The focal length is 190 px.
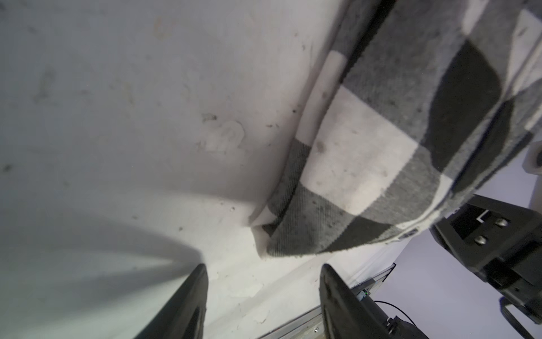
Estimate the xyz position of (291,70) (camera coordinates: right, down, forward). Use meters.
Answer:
(0.009, -0.034, 0.072)

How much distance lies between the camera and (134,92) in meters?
0.05

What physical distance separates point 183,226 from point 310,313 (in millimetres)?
280

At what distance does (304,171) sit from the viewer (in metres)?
0.09

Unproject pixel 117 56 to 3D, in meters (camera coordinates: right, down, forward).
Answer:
(-0.037, -0.025, 0.046)

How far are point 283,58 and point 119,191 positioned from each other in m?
0.07

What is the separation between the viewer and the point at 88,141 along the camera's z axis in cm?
5.1

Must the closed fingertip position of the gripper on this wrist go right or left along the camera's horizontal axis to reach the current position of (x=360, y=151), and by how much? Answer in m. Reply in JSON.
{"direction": "right", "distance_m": 0.037}

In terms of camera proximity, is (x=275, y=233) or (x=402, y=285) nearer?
(x=275, y=233)

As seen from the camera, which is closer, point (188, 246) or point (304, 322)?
point (188, 246)

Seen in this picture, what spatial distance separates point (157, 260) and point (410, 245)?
766 millimetres

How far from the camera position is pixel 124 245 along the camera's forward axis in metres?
0.07

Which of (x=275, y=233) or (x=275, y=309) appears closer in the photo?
(x=275, y=233)

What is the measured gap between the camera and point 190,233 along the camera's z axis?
0.280 ft

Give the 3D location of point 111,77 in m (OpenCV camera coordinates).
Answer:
(-0.039, -0.021, 0.047)

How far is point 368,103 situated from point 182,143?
0.07 m

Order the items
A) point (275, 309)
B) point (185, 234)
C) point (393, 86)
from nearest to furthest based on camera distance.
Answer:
point (393, 86) → point (185, 234) → point (275, 309)

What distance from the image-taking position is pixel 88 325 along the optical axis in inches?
3.09

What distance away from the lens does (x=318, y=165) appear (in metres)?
0.08

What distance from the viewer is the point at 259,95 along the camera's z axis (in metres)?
0.07

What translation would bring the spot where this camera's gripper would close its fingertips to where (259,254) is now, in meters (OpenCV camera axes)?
(-0.005, 0.002, 0.030)

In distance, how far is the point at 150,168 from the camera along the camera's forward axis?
0.207 feet

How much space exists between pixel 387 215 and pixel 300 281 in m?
0.13

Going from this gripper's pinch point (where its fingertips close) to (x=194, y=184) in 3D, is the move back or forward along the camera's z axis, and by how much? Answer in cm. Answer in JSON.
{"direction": "back", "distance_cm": 1.9}

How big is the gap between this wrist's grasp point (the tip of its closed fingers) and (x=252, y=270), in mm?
40

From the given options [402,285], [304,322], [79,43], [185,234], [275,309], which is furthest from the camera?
[402,285]

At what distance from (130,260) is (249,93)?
0.249ft
